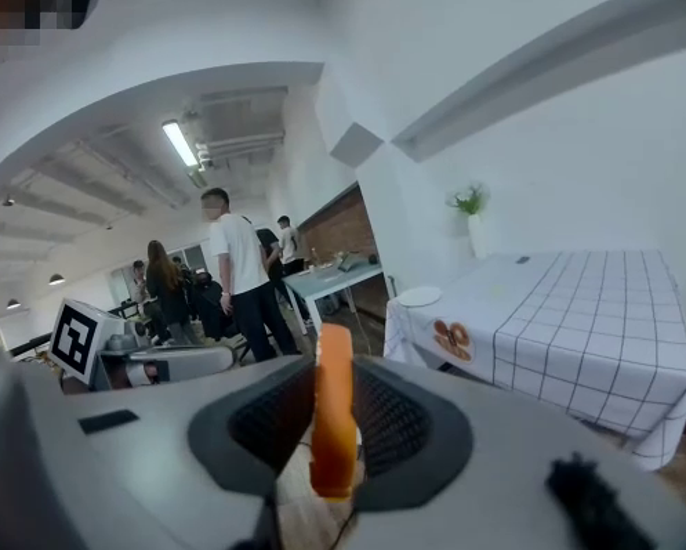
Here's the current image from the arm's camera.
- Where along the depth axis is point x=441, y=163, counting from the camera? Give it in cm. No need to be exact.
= 95
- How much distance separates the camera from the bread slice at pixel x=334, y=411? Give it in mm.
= 101
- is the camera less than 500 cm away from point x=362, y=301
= yes
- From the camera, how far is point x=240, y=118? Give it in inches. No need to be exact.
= 95
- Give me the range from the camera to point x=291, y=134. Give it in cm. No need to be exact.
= 250
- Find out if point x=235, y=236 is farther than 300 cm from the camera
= no
